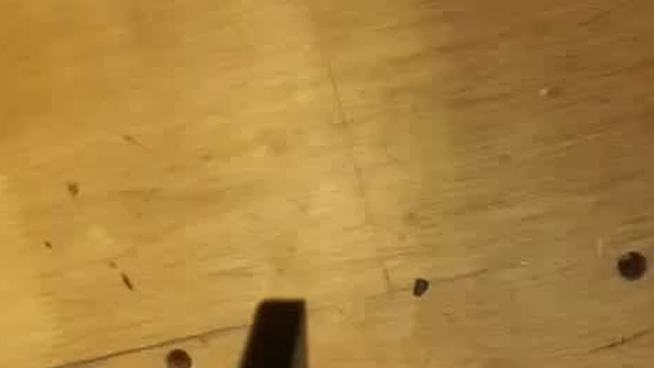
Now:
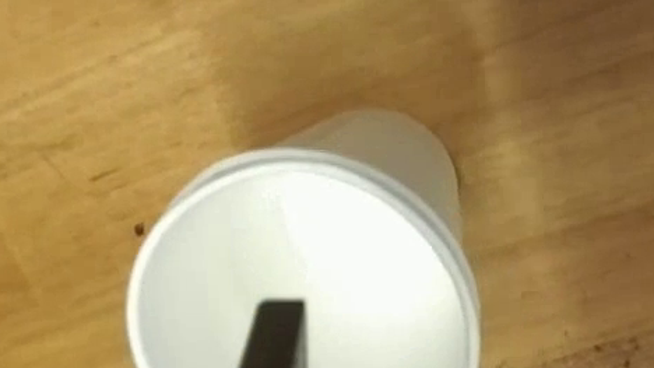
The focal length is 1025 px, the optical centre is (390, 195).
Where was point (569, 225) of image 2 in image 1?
out of view
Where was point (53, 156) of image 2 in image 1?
out of view
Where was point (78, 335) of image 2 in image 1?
out of view
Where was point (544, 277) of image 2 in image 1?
out of view
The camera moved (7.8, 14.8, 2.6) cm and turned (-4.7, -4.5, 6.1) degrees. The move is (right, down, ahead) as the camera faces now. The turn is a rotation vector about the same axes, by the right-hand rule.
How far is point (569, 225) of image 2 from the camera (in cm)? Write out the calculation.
Same point in image 1: out of view, so can't triangulate
Depth by eye: about 35.6 cm
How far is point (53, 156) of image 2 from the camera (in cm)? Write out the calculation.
Same point in image 1: out of view, so can't triangulate
Depth by eye: about 37.6 cm
